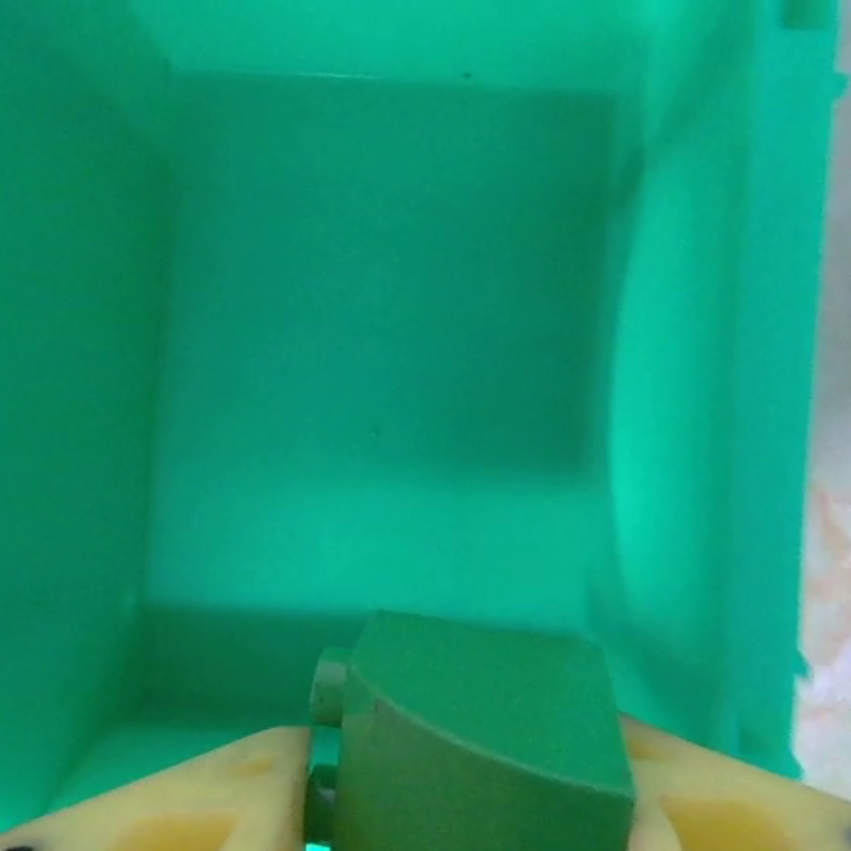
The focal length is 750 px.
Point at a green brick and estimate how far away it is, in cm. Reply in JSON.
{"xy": [472, 753], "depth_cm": 6.7}
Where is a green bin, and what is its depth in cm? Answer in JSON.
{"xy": [18, 386], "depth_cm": 11.2}
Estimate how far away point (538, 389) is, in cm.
16.6
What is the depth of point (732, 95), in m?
0.099
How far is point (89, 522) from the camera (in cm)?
13.8
